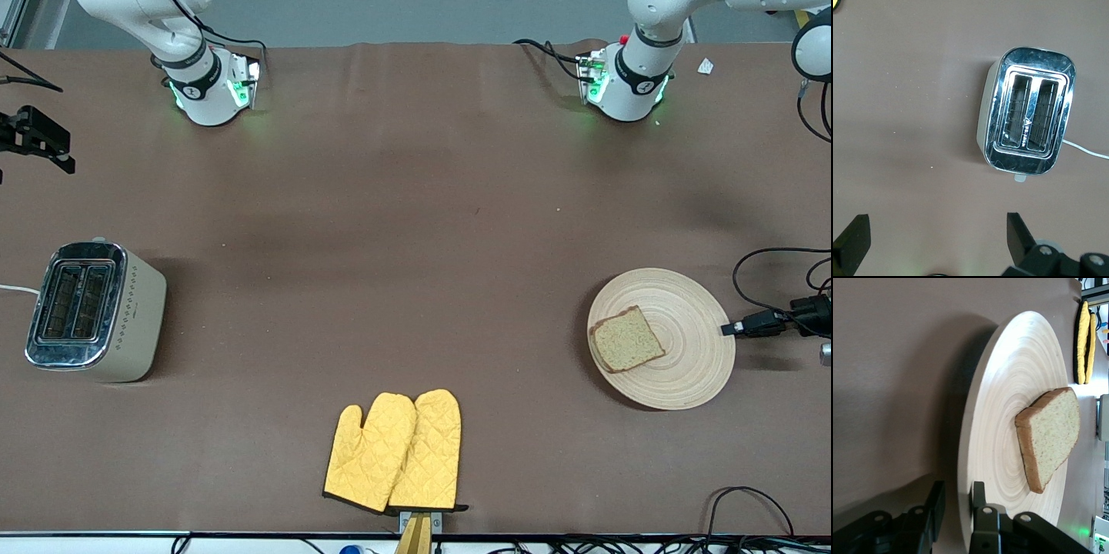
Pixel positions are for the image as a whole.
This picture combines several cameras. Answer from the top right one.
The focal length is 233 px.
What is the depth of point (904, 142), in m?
0.642
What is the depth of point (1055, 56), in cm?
43.6
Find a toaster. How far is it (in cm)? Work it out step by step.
Pixel: (1027, 117)
Edges: (1012, 172), (1037, 48)
Span in pixels = √((1037 - 1012)² + (172 - 48)²) = 126 px
Physical span ≈ 24.3 cm
Depth = focal length × physical span / span in pixels = 233 × 24.3 / 126 = 44.9 cm
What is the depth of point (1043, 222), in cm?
67.4
